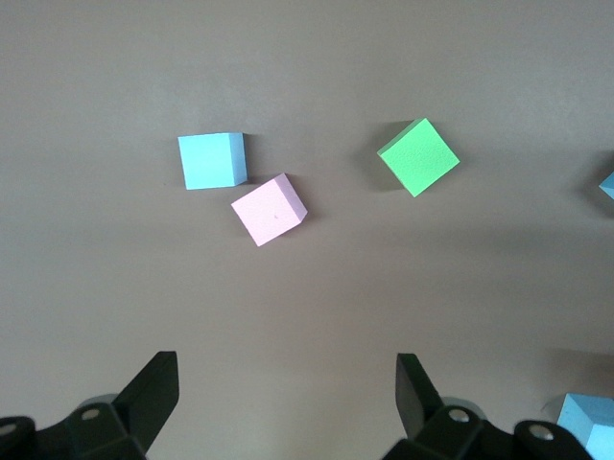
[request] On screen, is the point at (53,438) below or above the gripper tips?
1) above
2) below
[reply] 2
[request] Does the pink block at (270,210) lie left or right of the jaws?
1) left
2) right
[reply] 1
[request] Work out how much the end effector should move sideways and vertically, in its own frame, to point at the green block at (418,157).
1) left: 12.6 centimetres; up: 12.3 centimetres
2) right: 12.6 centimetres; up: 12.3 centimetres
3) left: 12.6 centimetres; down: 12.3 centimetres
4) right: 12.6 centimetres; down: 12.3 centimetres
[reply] 2
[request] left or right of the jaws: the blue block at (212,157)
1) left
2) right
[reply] 1
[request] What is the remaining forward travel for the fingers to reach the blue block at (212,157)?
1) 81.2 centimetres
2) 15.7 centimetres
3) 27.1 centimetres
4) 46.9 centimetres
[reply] 3
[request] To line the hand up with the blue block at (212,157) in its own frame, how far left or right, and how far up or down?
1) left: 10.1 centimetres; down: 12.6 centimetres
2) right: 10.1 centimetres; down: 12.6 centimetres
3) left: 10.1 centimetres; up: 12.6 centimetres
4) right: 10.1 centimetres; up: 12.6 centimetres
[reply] 3
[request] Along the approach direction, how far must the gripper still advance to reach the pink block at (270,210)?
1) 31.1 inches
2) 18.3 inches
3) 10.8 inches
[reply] 3
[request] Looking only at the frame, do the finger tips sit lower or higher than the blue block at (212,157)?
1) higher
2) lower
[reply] 2
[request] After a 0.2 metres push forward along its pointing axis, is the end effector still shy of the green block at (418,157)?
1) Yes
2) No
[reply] 1
